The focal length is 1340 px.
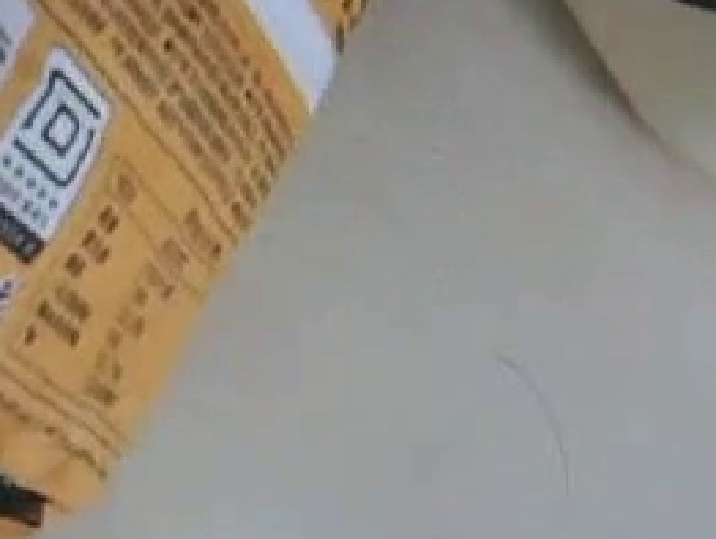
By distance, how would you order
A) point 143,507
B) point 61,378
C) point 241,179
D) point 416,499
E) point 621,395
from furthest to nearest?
point 621,395 → point 416,499 → point 143,507 → point 241,179 → point 61,378

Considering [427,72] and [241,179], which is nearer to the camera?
[241,179]

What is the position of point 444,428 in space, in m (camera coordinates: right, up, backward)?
(0.015, -0.028, -0.240)

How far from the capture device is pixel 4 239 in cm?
15.4

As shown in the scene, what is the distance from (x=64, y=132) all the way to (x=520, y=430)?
11.9 cm

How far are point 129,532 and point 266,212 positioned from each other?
6.0 centimetres

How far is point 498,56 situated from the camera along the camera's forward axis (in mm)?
260

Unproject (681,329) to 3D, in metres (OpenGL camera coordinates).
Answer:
(0.062, -0.012, -0.268)

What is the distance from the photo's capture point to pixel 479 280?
249 millimetres

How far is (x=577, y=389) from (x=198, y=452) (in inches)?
2.99

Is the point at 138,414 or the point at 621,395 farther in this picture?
the point at 621,395

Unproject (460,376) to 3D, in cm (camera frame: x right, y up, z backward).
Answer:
(1.8, -1.9, -24.4)

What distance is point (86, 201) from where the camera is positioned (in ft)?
0.538

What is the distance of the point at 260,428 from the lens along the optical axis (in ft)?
0.736

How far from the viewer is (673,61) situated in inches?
9.81

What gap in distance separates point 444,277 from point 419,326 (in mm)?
11

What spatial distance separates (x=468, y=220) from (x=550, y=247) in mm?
18

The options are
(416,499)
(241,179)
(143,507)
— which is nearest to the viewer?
(241,179)

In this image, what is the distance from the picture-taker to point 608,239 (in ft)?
0.866

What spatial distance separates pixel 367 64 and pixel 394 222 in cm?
2.9

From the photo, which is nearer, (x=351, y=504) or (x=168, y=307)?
(x=168, y=307)

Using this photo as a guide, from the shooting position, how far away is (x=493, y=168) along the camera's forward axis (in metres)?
0.255

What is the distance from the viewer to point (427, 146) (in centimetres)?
24.9
